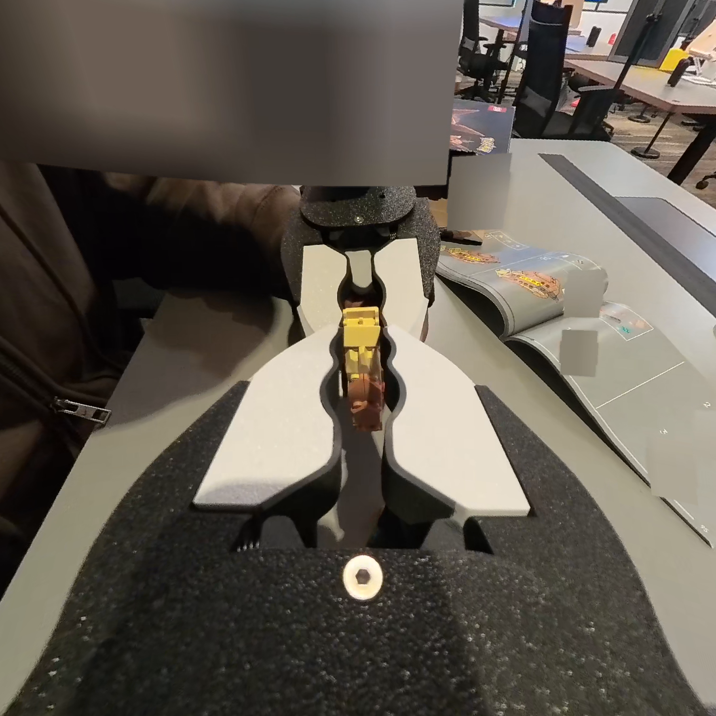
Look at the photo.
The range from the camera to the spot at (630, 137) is 3383 mm.
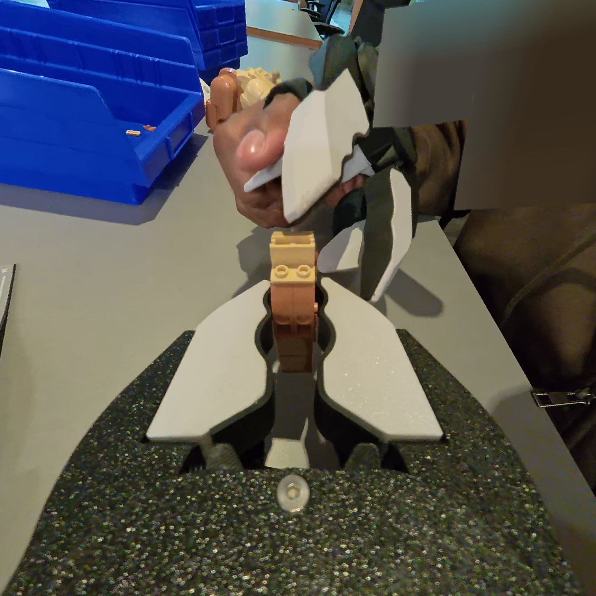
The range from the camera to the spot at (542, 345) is 220 mm.
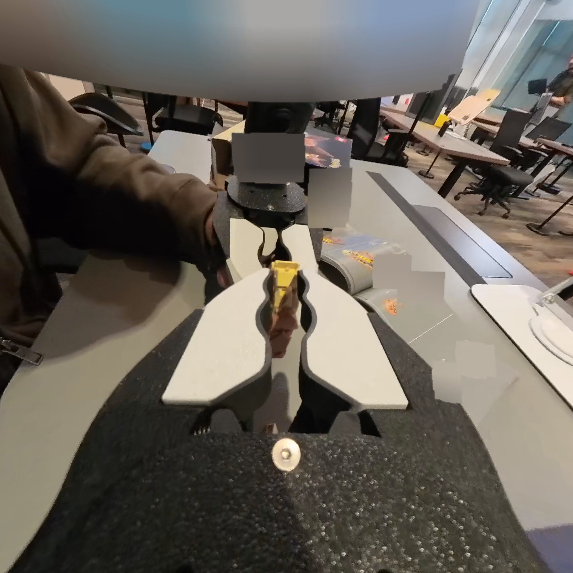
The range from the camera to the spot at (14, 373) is 207 mm.
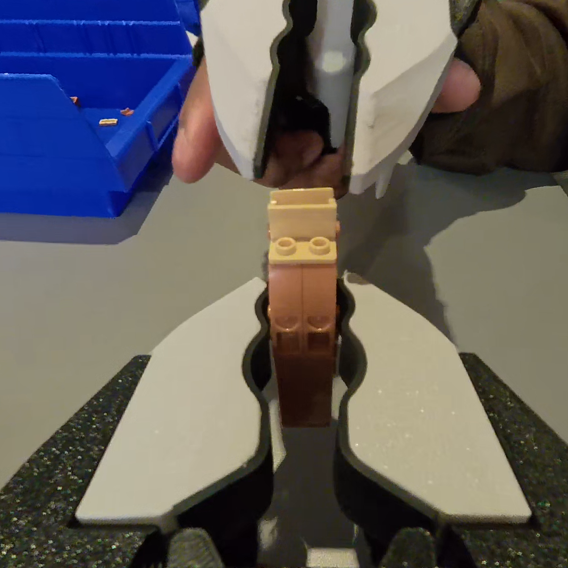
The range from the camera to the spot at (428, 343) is 95 mm.
